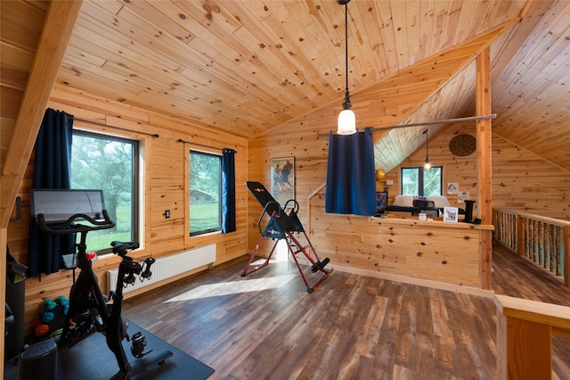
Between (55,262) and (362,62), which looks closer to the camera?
(55,262)

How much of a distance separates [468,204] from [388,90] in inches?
77.8

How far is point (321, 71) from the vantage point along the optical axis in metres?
2.97

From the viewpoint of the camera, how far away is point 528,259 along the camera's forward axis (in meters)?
4.02

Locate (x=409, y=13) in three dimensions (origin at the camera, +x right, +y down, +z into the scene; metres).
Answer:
(1.25, -1.77, 2.25)

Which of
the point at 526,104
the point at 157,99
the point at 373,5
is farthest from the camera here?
the point at 526,104

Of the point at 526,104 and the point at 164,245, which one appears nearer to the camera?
the point at 164,245

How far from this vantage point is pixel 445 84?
10.5ft

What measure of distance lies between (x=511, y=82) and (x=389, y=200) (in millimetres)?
4068

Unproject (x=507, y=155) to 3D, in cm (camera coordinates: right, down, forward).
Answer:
(592, -91, 597)

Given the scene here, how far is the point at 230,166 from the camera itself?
4164mm

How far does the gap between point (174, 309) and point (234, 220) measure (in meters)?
1.83

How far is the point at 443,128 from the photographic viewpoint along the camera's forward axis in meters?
6.43

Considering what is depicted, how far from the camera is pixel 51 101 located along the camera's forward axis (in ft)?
7.29

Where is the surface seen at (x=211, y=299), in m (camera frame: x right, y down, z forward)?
(-0.92, 1.36, 2.80)

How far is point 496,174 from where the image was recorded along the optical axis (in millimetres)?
6059

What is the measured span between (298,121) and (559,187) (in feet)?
22.0

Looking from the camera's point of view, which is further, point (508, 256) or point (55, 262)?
point (508, 256)

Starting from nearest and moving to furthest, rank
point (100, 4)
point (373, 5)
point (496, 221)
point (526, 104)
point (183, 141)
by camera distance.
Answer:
point (100, 4) < point (373, 5) < point (183, 141) < point (526, 104) < point (496, 221)

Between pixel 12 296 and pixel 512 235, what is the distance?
25.2 feet

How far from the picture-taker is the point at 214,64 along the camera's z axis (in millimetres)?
2471

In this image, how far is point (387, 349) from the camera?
75.5 inches

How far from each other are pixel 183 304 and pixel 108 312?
1.05 m
